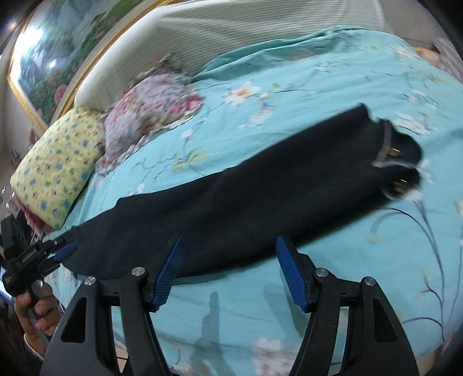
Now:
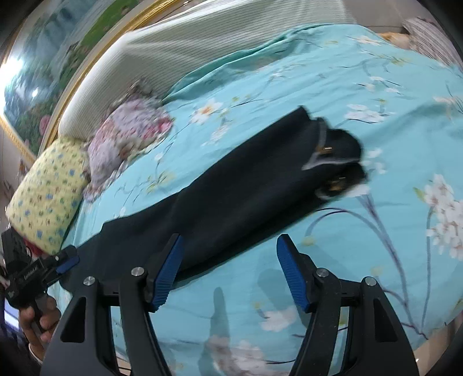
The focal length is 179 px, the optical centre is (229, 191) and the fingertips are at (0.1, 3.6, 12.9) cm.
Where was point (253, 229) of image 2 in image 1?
[318, 221]
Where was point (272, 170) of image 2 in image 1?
[336, 162]
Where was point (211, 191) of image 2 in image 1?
[264, 175]
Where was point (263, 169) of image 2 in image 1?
[326, 160]
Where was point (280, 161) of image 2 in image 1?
[344, 154]
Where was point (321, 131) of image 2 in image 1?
[386, 132]
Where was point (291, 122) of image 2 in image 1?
[353, 118]
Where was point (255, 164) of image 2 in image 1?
[317, 153]
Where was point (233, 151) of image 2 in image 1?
[291, 137]
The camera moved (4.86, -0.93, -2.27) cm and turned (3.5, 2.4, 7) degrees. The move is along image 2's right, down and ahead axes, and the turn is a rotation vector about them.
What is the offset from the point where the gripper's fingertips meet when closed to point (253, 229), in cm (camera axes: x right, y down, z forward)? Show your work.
In image 1: (318, 221)
Lens distortion: too large to triangulate
Estimated depth ≈ 15.4 cm
Right of the camera = (x − centre x) × depth / focal length = (253 − 229) × 15.4 / 179 = 2.1 cm
Down from the camera = (y − centre y) × depth / focal length = (229 − 191) × 15.4 / 179 = 3.3 cm
Offset = (right, down, depth) − fingertips = (2.1, 3.3, 15.4) − (0.1, 3.6, 12.9) = (2.0, -0.3, 2.5) cm
Between the fingers? no
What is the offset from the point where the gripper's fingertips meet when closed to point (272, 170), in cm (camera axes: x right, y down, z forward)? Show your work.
In image 1: (336, 162)
Lens distortion: too large to triangulate
Estimated depth ≈ 17.3 cm
Right of the camera = (x − centre x) × depth / focal length = (272 − 229) × 17.3 / 179 = 4.2 cm
Down from the camera = (y − centre y) × depth / focal length = (170 − 191) × 17.3 / 179 = -2.0 cm
Offset = (right, down, depth) − fingertips = (4.2, -2.0, 17.3) − (0.1, 3.6, 12.9) = (4.1, -5.6, 4.4) cm
Between the fingers? no
